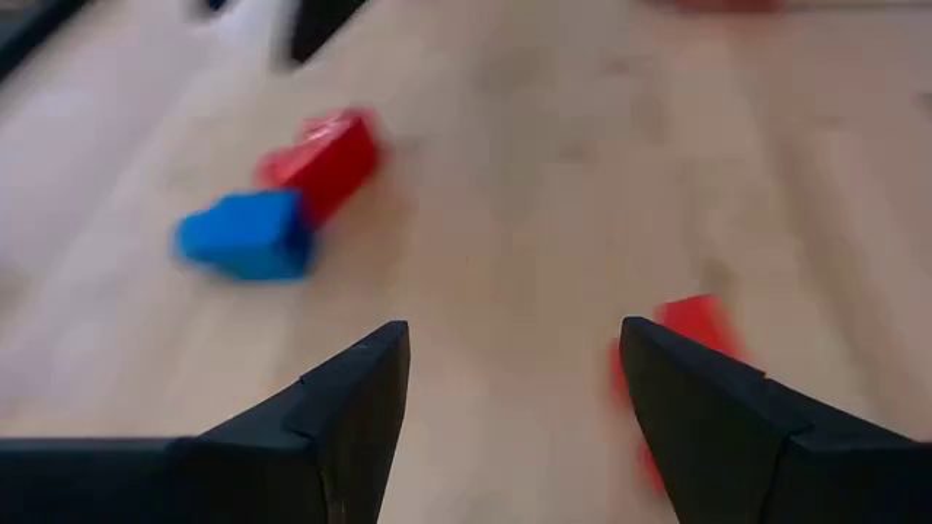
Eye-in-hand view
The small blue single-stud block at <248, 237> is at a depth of 21.0 centimeters.
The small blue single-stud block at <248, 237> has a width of 4.2 centimeters.
